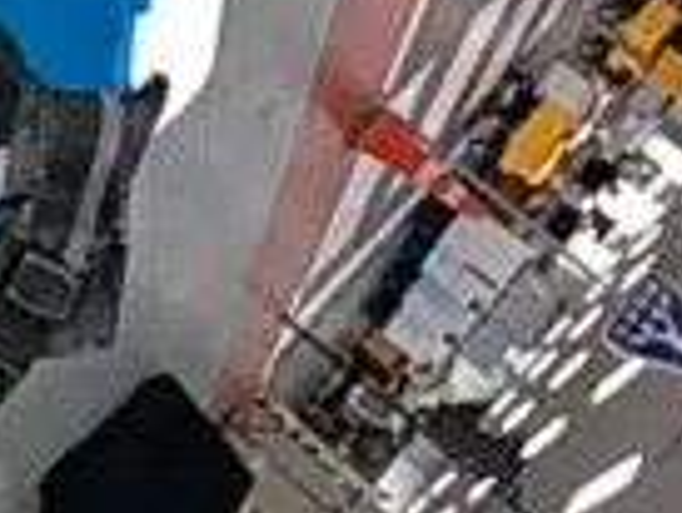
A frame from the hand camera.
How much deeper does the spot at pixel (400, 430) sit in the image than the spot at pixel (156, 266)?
By about 3.80 meters.
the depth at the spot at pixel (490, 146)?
About 8.35 meters from the camera.
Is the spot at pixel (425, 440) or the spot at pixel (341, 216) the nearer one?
The nearer one is the spot at pixel (341, 216).
